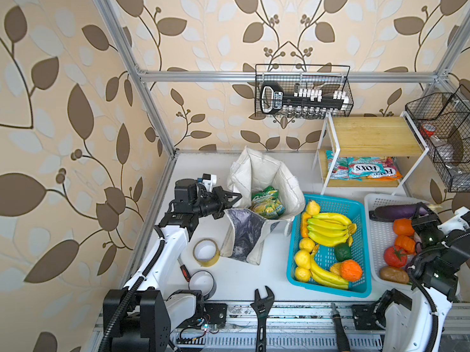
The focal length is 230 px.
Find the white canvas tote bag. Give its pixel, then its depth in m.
(272, 197), 0.912 m
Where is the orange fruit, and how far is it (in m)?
(350, 270), 0.757 m
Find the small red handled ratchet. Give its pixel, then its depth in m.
(186, 273), 0.833 m
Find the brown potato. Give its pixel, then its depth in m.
(392, 273), 0.787 m
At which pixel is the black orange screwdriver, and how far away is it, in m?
(343, 342), 0.695 m
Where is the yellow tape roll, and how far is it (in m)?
(212, 262), 0.878 m
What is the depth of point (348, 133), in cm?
83.5
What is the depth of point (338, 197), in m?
1.073
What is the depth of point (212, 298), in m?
0.799
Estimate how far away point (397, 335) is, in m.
0.556
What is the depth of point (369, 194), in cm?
93.5
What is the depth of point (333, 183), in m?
0.889
